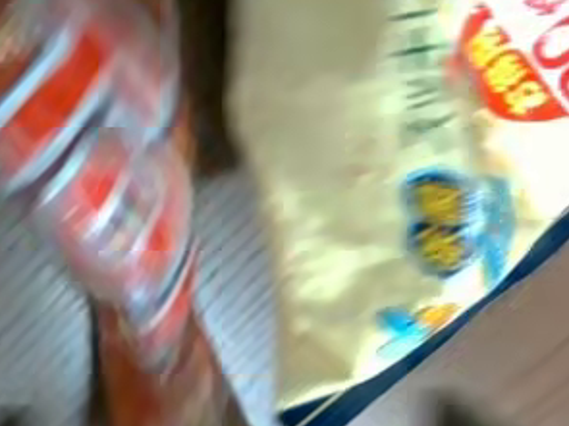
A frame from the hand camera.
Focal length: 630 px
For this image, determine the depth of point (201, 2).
140mm
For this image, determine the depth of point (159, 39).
122mm
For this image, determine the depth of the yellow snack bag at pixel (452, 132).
96mm
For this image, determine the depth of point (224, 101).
153mm
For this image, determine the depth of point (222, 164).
161mm
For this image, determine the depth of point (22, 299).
151mm
